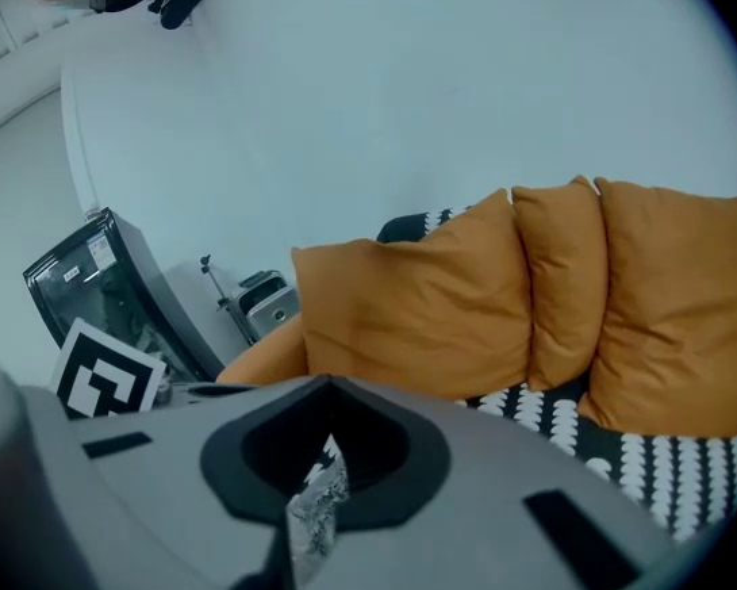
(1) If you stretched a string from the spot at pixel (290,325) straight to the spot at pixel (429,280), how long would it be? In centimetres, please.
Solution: 35 cm
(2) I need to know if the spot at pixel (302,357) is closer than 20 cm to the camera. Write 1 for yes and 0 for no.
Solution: 0
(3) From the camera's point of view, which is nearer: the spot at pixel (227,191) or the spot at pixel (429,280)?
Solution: the spot at pixel (429,280)
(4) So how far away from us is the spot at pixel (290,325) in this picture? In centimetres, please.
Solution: 49 cm
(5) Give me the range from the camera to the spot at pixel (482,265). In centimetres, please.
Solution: 35 cm
